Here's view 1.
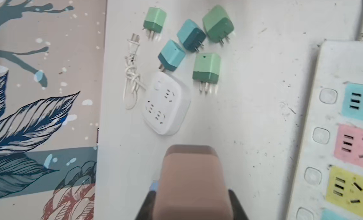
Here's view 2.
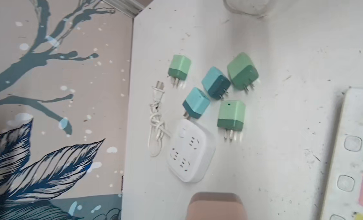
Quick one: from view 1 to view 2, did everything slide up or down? down
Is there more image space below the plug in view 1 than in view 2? yes
